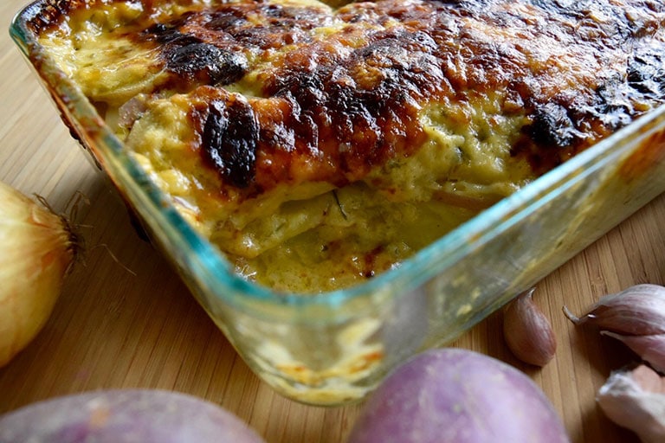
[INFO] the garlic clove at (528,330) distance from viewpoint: 35.1 cm.
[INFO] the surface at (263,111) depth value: 34.7 cm.
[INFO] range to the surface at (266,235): 35.8 cm.
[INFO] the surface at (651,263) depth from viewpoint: 39.0 cm.
